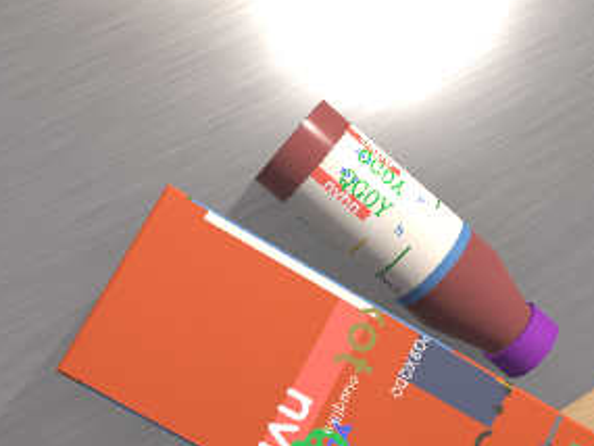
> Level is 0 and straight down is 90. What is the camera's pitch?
78°
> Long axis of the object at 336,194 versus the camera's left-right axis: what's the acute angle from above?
40°
